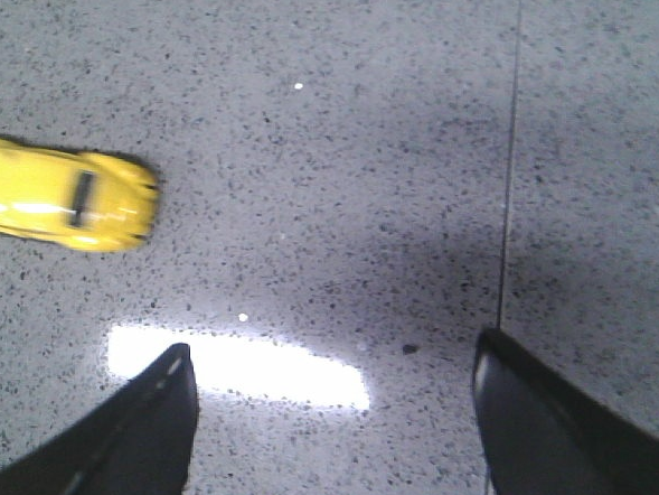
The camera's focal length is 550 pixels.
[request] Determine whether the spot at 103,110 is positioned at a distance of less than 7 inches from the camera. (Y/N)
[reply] N
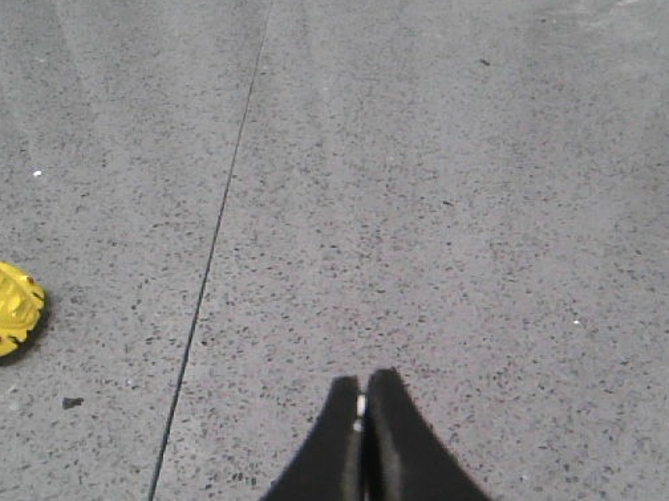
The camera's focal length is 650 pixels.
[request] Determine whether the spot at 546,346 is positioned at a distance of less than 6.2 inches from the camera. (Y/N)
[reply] N
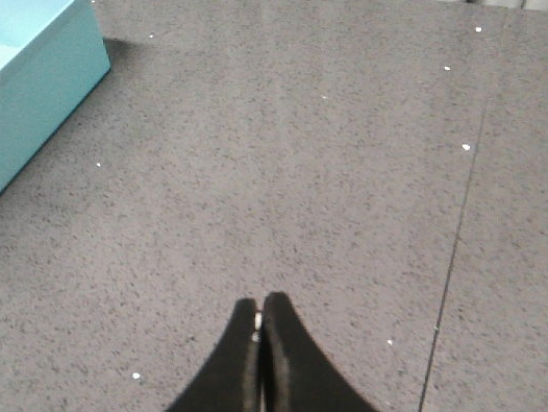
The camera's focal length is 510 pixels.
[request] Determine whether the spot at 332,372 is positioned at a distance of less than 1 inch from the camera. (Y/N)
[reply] N
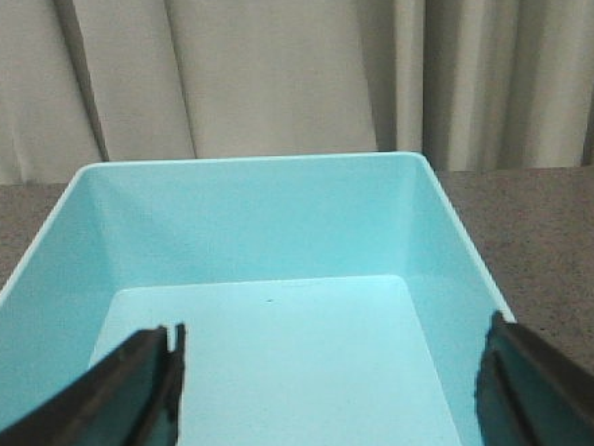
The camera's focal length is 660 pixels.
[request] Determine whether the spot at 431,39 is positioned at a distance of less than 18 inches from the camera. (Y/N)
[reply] N
